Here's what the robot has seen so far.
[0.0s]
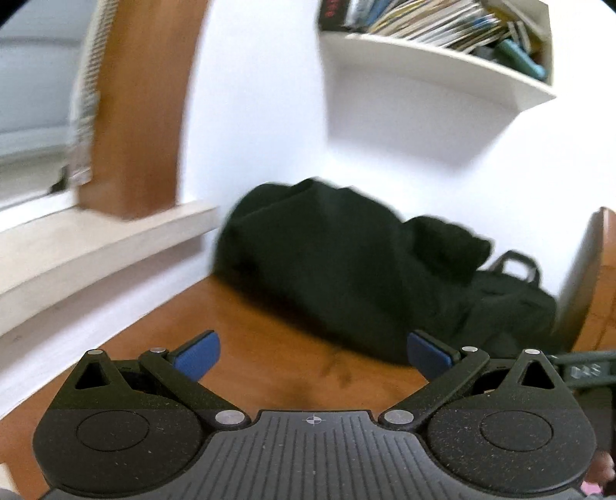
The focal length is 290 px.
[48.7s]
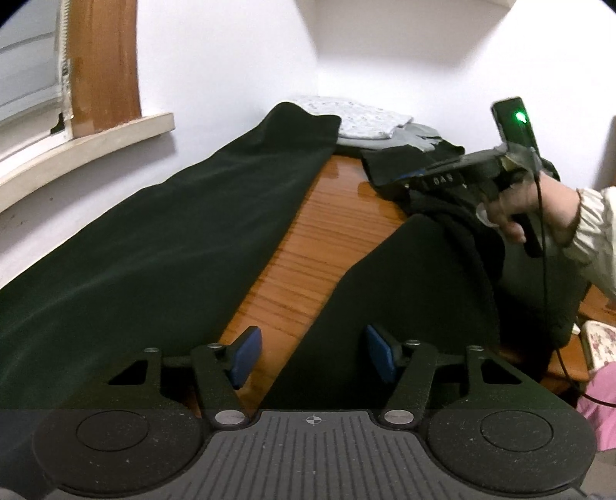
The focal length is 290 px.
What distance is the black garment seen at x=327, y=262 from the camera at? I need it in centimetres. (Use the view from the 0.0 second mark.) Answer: 35.9 cm
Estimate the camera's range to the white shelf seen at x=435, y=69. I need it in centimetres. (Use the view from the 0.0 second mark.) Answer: 53.1 cm
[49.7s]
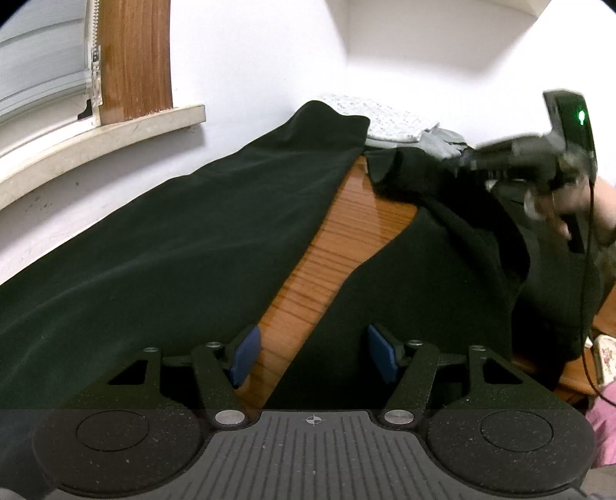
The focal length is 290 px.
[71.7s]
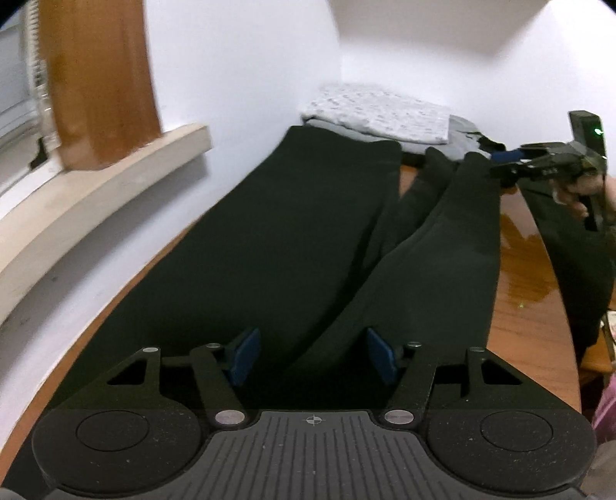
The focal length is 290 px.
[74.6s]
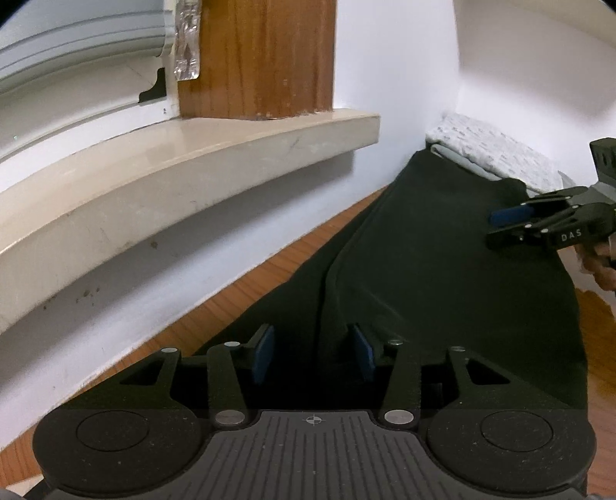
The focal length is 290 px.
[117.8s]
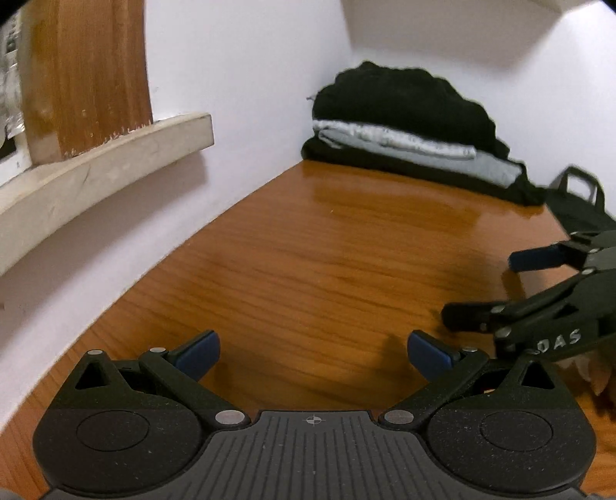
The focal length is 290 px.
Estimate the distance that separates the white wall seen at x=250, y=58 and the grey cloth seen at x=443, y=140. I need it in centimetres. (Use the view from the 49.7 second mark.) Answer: 41.4 cm
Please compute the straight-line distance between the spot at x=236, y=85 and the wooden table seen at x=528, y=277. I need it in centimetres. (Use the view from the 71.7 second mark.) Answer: 41.3 cm
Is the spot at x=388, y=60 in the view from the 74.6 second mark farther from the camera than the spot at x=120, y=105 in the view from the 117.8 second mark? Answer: yes
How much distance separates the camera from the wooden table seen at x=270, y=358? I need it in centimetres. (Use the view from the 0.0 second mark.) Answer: 26.3 cm
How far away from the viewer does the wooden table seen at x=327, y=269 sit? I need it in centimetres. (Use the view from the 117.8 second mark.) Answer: 22.7 cm
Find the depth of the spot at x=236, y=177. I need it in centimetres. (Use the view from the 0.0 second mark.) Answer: 38.9 cm
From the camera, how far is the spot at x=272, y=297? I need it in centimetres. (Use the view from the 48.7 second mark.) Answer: 20.4 cm
